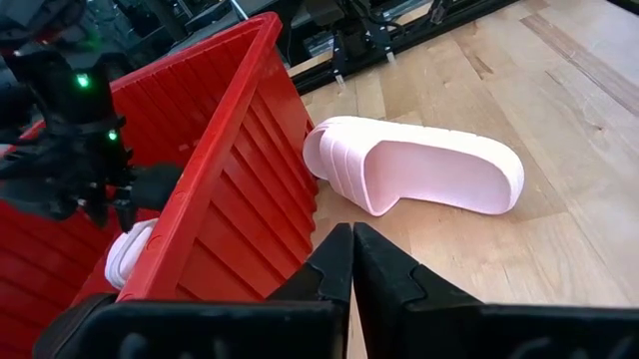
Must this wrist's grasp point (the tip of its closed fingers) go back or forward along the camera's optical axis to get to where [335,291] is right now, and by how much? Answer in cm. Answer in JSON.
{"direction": "back", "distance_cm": 4.8}

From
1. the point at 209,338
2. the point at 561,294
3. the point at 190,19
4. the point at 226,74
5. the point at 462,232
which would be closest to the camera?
the point at 209,338

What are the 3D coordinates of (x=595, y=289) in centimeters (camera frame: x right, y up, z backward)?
(20.4, -8.0, -23.8)

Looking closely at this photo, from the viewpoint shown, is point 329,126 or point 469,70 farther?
point 469,70

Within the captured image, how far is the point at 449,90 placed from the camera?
0.483 meters

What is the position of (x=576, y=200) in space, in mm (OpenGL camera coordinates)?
(229, -16, -288)

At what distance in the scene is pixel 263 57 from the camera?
13.25 inches

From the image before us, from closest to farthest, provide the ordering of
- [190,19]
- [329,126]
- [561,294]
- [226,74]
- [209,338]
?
[209,338], [561,294], [329,126], [226,74], [190,19]

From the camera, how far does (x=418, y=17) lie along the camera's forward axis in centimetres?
65.5

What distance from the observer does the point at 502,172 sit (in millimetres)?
267

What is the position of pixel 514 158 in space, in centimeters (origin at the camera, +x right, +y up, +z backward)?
(16.3, 2.1, -27.2)

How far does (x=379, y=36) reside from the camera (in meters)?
0.633

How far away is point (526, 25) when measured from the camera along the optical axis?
1.663 ft

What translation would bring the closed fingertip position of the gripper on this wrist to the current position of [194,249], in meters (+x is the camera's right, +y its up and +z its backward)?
(-0.088, -0.022, -0.086)

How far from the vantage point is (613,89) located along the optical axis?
0.351 m

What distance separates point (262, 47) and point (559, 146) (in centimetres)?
32.9

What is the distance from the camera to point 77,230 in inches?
20.62

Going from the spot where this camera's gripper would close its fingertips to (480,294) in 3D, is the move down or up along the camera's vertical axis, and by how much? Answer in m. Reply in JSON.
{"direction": "down", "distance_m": 0.076}

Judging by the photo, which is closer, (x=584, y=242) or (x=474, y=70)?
(x=584, y=242)

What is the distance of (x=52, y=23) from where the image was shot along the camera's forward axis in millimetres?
262

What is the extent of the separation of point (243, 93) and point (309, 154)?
0.504 ft

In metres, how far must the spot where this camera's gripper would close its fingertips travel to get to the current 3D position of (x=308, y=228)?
0.290

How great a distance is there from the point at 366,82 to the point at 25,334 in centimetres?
65.3

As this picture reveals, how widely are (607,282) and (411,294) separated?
0.882 ft

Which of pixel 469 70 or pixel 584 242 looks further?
pixel 469 70

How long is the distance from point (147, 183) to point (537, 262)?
0.375 metres

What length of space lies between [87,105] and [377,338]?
336 millimetres
